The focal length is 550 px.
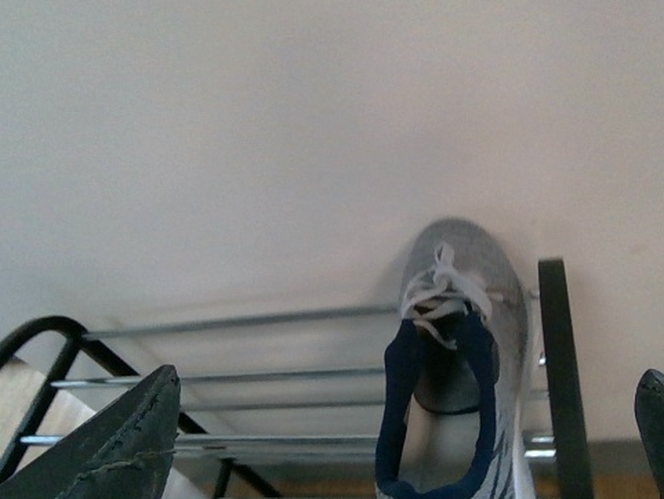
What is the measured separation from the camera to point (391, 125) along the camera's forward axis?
1.214 ft

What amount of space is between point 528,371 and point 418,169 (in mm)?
157

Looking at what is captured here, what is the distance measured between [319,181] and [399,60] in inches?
4.46

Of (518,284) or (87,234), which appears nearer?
(518,284)

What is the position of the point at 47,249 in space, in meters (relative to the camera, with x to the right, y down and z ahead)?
(-0.265, 0.000, 0.526)

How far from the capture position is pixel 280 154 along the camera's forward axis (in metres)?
0.401

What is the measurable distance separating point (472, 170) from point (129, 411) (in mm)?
342

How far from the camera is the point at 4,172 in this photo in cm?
45.6

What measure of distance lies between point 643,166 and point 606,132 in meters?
0.044

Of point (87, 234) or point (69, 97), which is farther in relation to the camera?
point (87, 234)

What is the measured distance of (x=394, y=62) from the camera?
13.33 inches

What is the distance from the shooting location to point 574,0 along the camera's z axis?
0.299m

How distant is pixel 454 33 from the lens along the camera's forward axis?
0.321 meters

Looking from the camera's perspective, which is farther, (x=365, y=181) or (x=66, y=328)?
(x=66, y=328)

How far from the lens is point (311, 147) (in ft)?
1.285

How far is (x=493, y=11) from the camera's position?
0.308 metres

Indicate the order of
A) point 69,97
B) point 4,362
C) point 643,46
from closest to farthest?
point 643,46 → point 69,97 → point 4,362

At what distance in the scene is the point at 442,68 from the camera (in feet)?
1.107

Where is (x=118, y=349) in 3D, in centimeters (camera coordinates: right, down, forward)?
(-24.5, 11.5, 64.3)

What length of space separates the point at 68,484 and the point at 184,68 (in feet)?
1.092

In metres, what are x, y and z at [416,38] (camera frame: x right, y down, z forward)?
(0.050, -0.125, 0.325)

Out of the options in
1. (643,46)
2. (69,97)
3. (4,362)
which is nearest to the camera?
(643,46)

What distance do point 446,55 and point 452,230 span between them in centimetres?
13.8
